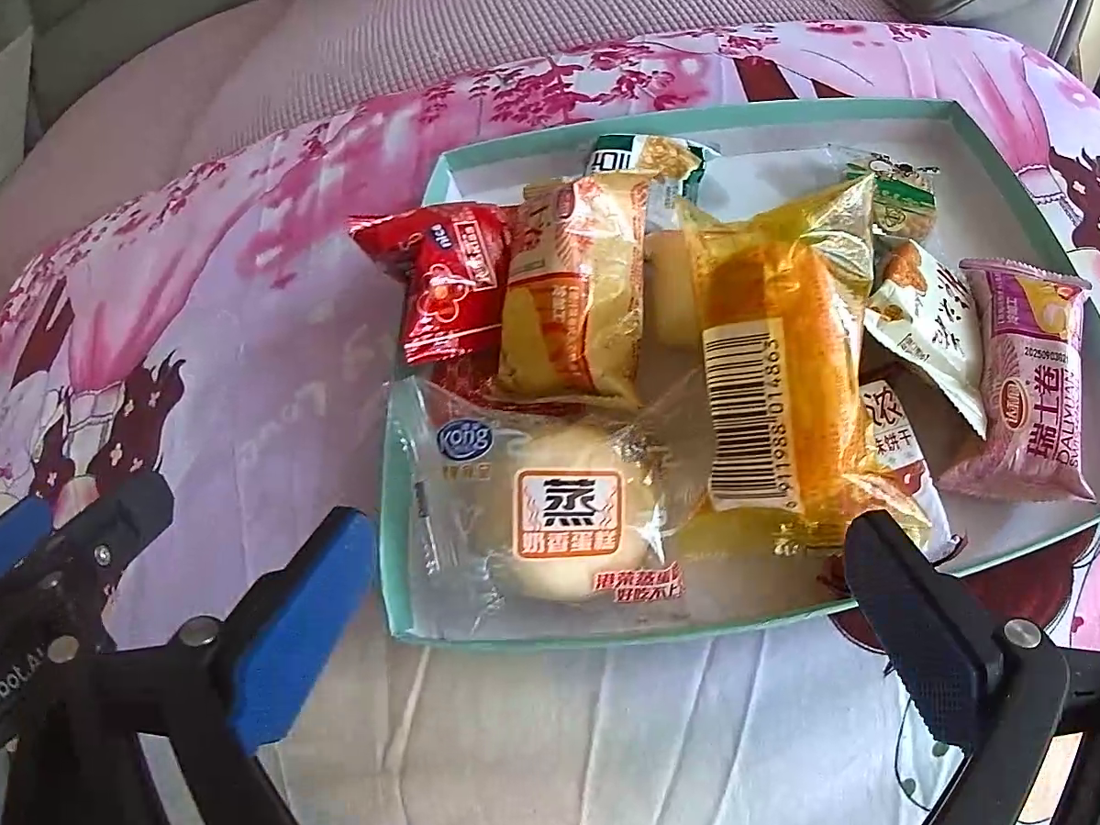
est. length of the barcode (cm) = 4.8
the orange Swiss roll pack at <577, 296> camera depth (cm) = 18.0
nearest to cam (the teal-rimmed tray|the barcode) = barcode
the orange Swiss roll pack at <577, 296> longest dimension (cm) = 7.8
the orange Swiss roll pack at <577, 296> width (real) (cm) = 4.7
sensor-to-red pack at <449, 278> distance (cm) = 19.5
